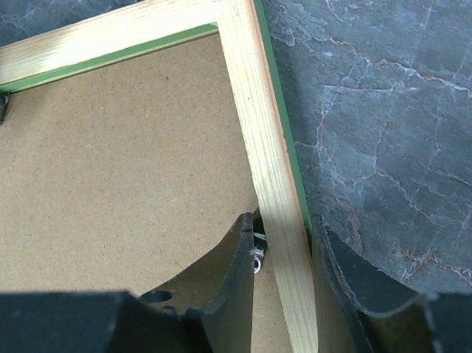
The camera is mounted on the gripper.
Operator: The hardboard near 81,201: nearer than 5 cm to the end effector's fingertips?
Robot: no
